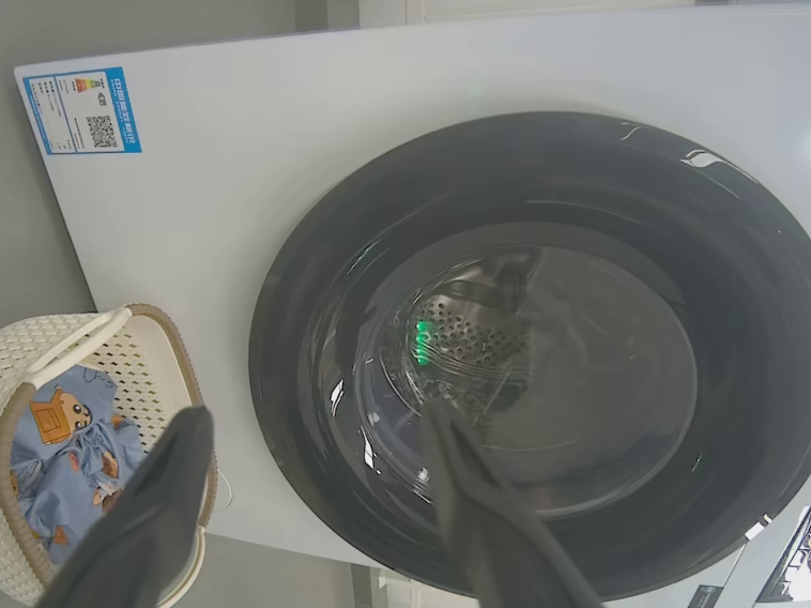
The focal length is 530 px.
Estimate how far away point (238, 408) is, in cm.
56.2
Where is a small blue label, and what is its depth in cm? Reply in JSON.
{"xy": [81, 104], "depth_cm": 43.4}
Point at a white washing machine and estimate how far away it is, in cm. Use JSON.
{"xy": [614, 225], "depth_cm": 36.4}
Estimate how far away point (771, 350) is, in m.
0.360
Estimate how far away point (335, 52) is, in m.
0.361
